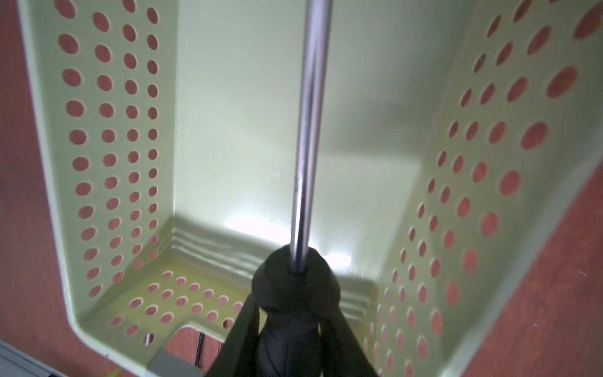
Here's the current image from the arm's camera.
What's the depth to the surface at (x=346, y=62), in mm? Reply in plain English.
Around 133 millimetres.
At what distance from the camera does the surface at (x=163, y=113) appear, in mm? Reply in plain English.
Depth: 163 millimetres.
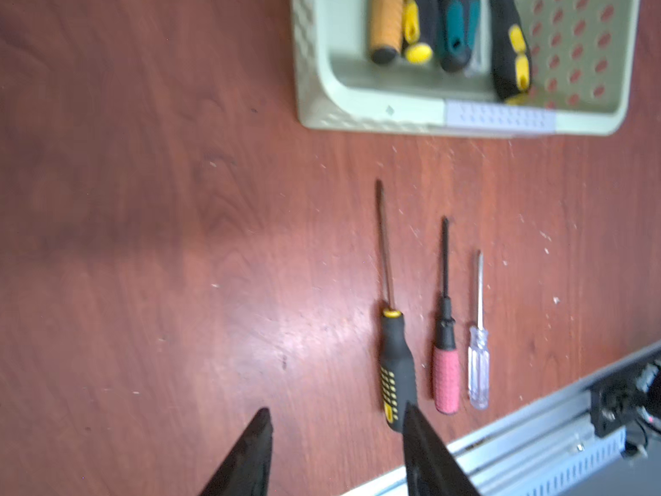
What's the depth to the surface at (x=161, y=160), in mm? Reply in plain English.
Around 182 millimetres.
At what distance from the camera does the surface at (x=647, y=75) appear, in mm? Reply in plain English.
Depth: 310 millimetres.
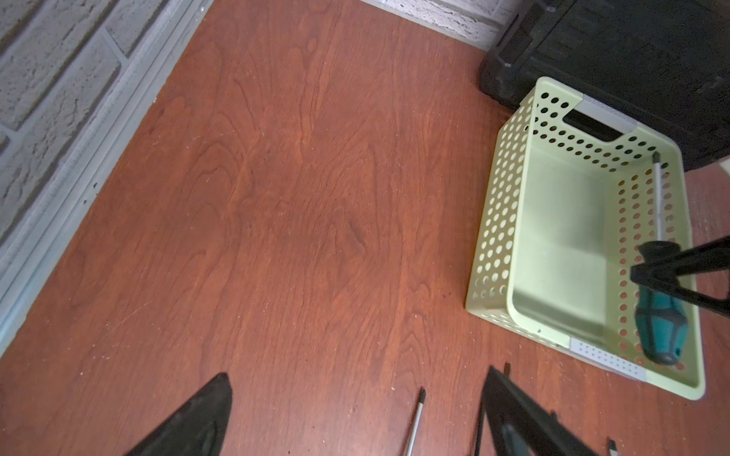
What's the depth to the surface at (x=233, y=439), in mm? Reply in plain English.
Around 231 millimetres.
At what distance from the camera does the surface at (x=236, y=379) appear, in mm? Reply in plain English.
Depth: 244 millimetres.
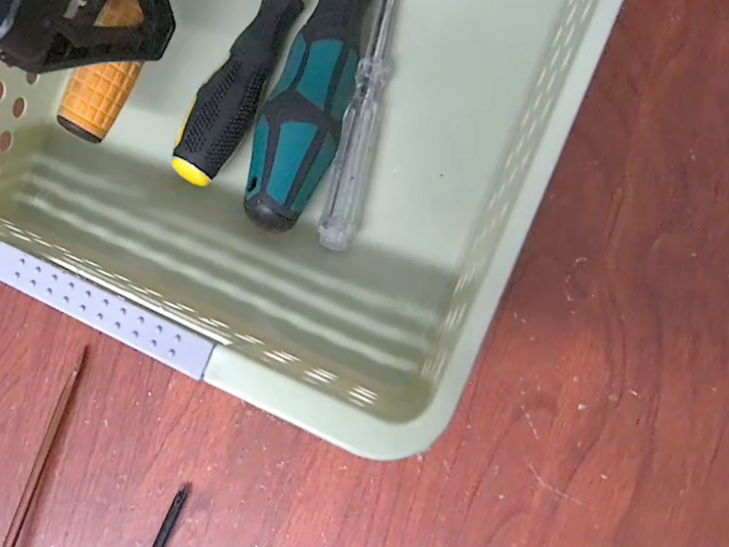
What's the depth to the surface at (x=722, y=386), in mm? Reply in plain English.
Around 262 millimetres.
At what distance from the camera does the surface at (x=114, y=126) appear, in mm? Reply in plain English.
Depth: 283 millimetres.
